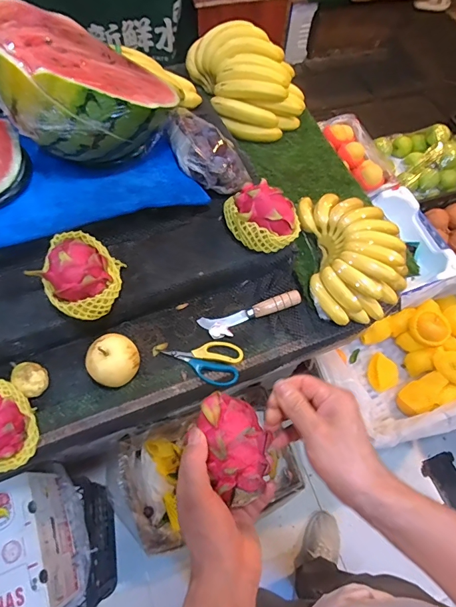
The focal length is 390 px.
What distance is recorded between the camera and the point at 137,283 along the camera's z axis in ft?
2.064

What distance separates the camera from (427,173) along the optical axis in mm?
1607

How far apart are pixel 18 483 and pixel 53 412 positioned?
0.449 meters

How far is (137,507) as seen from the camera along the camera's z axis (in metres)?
1.154

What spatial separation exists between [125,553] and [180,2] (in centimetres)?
219.8

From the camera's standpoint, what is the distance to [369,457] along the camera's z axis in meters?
0.334

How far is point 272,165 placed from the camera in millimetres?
852

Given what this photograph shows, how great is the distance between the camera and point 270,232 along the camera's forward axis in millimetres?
632

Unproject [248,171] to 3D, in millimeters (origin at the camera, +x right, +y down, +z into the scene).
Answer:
(40, -256, 753)

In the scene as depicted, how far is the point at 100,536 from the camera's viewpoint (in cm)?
120.2

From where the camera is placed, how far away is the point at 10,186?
0.581 m

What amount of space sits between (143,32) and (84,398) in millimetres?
1733

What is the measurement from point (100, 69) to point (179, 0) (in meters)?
1.521

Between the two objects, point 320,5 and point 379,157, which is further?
point 320,5

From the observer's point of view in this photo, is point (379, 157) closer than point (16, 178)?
No

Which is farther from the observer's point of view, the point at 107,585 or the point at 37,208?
the point at 107,585

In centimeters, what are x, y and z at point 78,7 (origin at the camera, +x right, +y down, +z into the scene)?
(-61.0, -120.5, 158.8)

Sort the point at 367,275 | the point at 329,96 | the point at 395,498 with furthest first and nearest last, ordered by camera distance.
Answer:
the point at 329,96 → the point at 367,275 → the point at 395,498

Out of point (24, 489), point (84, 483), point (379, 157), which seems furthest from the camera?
point (379, 157)

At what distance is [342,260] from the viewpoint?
679 mm

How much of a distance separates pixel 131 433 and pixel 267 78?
102.1 cm

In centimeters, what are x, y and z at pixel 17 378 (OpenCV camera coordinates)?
(-31.6, 11.3, 58.6)

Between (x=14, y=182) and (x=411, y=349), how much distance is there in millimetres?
1088
